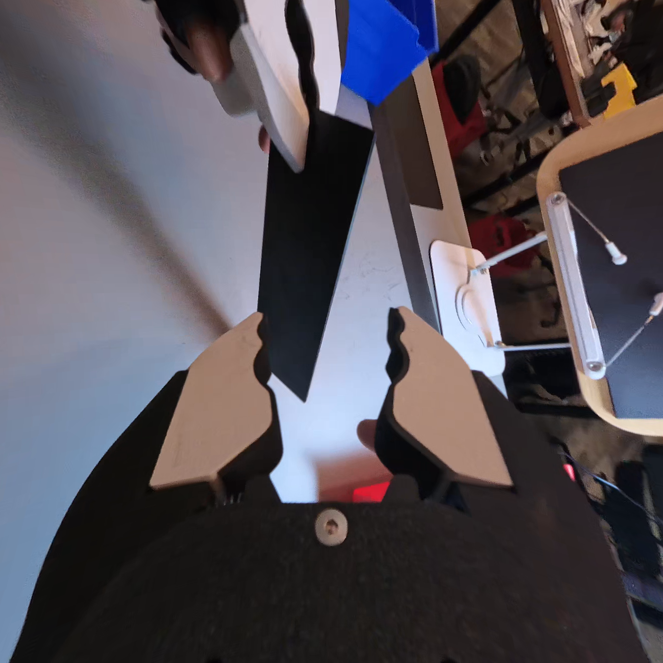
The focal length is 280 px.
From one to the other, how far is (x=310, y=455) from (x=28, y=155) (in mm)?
329

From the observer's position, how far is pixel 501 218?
4.993 feet

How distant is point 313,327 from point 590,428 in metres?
3.384

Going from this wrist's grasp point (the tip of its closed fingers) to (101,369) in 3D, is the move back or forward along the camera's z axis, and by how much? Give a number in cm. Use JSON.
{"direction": "forward", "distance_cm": 5.9}

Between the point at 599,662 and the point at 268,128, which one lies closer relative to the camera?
the point at 599,662

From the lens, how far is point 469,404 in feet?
0.256

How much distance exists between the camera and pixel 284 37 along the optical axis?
0.125 metres

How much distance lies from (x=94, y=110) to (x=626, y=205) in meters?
0.511

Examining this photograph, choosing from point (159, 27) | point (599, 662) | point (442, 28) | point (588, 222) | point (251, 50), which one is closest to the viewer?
point (599, 662)

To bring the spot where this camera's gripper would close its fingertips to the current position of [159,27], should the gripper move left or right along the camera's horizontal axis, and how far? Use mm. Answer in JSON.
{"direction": "left", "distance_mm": 163}

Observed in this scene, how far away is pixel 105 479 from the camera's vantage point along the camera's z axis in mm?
60

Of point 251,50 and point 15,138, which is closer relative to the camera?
point 251,50

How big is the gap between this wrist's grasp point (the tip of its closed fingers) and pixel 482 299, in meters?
0.441

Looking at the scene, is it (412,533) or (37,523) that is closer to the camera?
(412,533)

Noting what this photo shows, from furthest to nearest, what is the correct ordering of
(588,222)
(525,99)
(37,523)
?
(525,99) → (588,222) → (37,523)

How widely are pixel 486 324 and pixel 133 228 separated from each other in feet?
1.650

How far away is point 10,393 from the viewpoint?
17.7 cm

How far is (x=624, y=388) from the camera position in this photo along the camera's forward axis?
29.5cm

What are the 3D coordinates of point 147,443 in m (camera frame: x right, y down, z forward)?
(-0.045, 0.028, 0.068)

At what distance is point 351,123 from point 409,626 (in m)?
0.163

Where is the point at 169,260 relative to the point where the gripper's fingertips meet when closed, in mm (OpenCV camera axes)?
(-139, -53, 95)

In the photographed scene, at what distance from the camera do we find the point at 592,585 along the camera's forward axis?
4.6cm

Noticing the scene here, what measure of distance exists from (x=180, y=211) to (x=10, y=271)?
0.122 meters

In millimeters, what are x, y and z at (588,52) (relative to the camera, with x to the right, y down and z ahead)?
(1289, -1400, 1396)

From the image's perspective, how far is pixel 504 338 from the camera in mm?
1930

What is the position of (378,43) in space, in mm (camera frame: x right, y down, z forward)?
(57, -346, 334)

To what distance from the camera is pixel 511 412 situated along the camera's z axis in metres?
0.075
